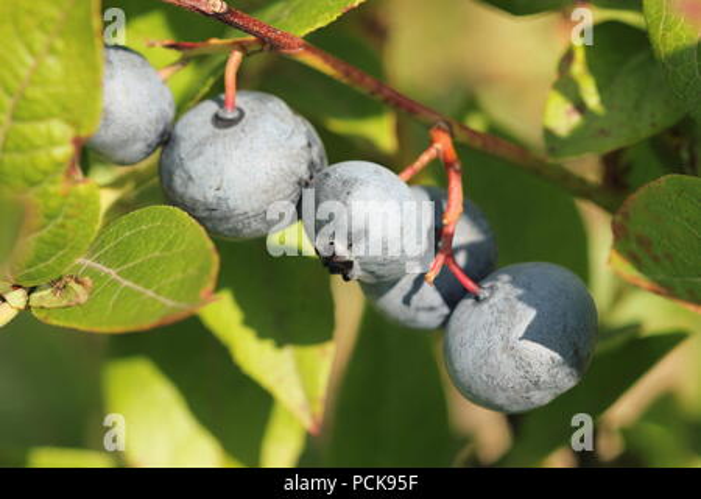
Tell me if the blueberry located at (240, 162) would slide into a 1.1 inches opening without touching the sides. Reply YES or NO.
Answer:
YES
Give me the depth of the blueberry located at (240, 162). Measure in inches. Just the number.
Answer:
4.2
